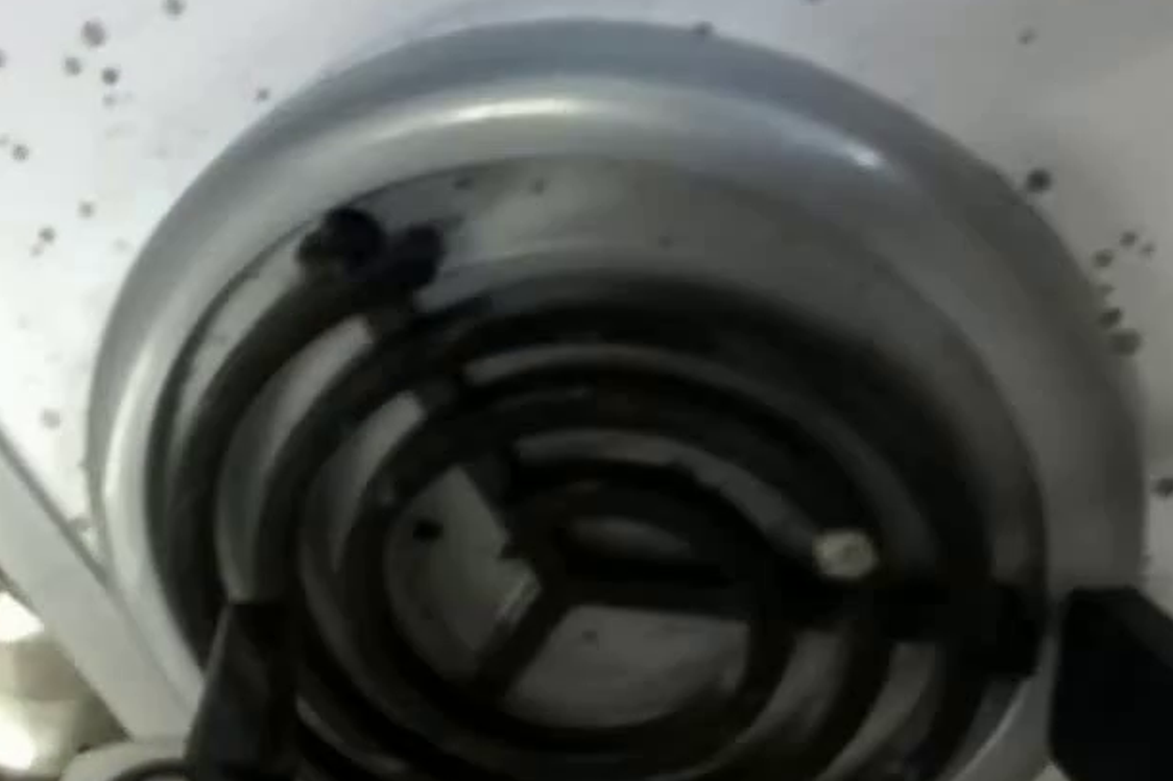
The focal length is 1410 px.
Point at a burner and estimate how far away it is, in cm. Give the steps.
Pixel: (695, 474)
Edge pixels: (200, 399), (960, 749)
Span in the image = sqrt((960 - 200)^2 + (749 - 399)^2) = 837 px
Real span ≈ 10.5 cm
Depth = focal length * real span / span in the image = 1410 * 10.5 / 837 = 17.7 cm
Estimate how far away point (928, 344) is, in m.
0.154
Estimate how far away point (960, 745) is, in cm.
17.7
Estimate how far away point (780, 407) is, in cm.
15.8
